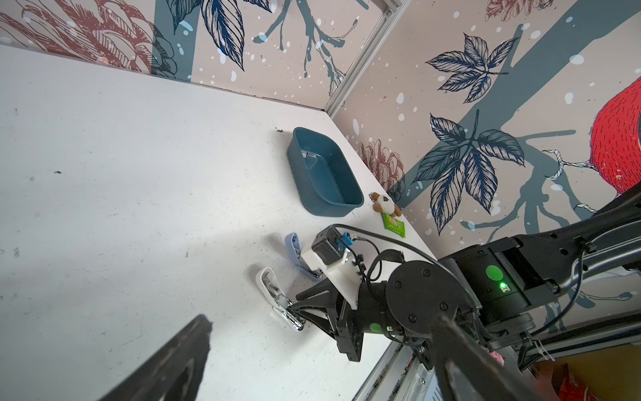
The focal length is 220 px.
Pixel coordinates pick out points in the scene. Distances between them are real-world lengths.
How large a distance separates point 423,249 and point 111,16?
0.934 m

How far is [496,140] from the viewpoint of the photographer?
24.71 inches

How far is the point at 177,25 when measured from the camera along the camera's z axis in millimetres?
508

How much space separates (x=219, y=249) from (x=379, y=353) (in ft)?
1.086

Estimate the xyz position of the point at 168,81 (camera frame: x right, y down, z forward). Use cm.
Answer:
(-35.3, -25.0, 52.7)

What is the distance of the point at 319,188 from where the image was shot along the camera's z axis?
0.601m

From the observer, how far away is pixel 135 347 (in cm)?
24.4

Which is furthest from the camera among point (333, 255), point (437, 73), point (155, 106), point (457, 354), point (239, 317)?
point (437, 73)

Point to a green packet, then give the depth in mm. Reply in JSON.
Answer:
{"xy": [393, 226], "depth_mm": 680}

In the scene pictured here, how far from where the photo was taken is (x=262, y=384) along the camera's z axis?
287 mm

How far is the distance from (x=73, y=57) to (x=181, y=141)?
26.4 centimetres

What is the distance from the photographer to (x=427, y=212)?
31.16 inches

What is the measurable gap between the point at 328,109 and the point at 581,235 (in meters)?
0.897

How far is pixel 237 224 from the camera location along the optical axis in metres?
0.405

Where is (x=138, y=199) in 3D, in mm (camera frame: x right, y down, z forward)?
(-269, 5, 336)

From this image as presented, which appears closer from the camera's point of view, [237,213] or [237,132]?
[237,213]

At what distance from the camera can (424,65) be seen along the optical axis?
72.7 centimetres

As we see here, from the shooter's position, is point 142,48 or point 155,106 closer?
point 155,106
